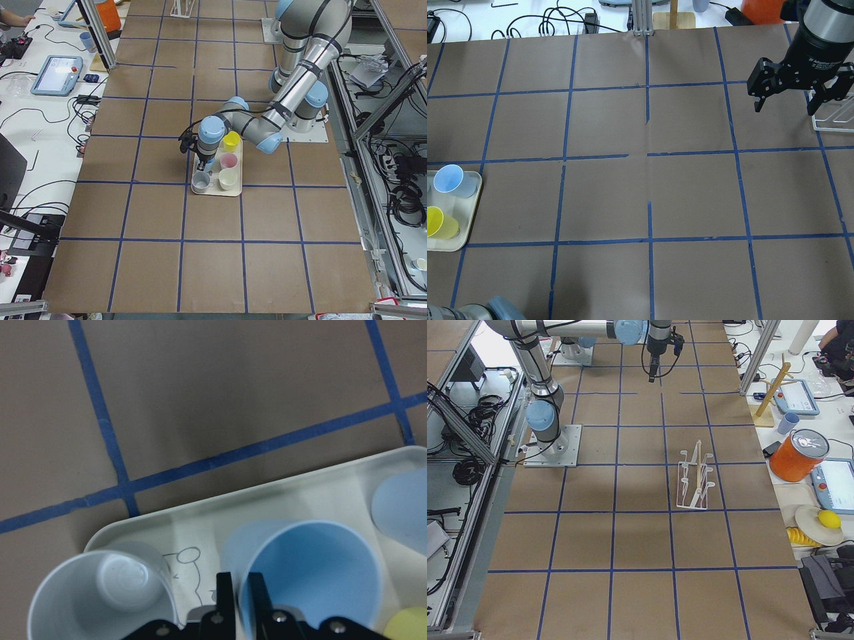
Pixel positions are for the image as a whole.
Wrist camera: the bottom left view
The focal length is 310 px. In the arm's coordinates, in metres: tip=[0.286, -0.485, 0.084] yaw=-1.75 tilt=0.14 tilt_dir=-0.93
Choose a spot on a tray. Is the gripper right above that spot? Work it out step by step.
Tray: pixel (266, 494)
Going straight down, the gripper lands at: (224, 560)
Gap right in the picture ≈ 0.037 m
Gap up in the picture ≈ 0.045 m
Picture right, in the arm's axes = (cos(yaw), sin(yaw)) = (cos(-1.75), sin(-1.75)) = (-0.178, -0.984)
Picture up, in the arm's axes = (-sin(yaw), cos(yaw)) = (0.984, -0.178)
Move = gap right × picture right + gap up × picture up = 0.037 × (-0.178, -0.984) + 0.045 × (0.984, -0.178) = (0.038, -0.044) m
Target = tip + move = (0.286, -0.485) + (0.038, -0.044) = (0.324, -0.529) m
Distance to move = √(0.038² + (-0.044)²) = 0.058 m
Lined up (within 0.02 m)? 0.058 ≥ 0.02, so no
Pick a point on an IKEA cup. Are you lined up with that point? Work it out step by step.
IKEA cup: pixel (313, 580)
Going straight down, the gripper lands at: (224, 560)
Gap right in the picture ≈ 0.058 m
Gap up in the picture ≈ -0.011 m
Picture right, in the arm's axes = (cos(yaw), sin(yaw)) = (cos(-1.75), sin(-1.75)) = (-0.178, -0.984)
Picture up, in the arm's axes = (-sin(yaw), cos(yaw)) = (0.984, -0.178)
Move = gap right × picture right + gap up × picture up = 0.058 × (-0.178, -0.984) + (-0.011) × (0.984, -0.178) = (-0.021, -0.055) m
Target = tip + move = (0.286, -0.485) + (-0.021, -0.055) = (0.265, -0.540) m
Distance to move = √((-0.021)² + (-0.055)²) = 0.059 m
Lined up (within 0.02 m)? 0.059 ≥ 0.02, so no
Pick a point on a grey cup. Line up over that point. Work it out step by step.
Grey cup: pixel (101, 601)
Going straight down, the gripper lands at: (224, 560)
Gap right in the picture ≈ -0.089 m
Gap up in the picture ≈ -0.027 m
Picture right, in the arm's axes = (cos(yaw), sin(yaw)) = (cos(-1.75), sin(-1.75)) = (-0.178, -0.984)
Picture up, in the arm's axes = (-sin(yaw), cos(yaw)) = (0.984, -0.178)
Move = gap right × picture right + gap up × picture up = -0.089 × (-0.178, -0.984) + (-0.027) × (0.984, -0.178) = (-0.011, 0.092) m
Target = tip + move = (0.286, -0.485) + (-0.011, 0.092) = (0.275, -0.393) m
Distance to move = √((-0.011)² + 0.092²) = 0.093 m
Lined up to begin with (within 0.02 m)? 0.093 ≥ 0.02, so no
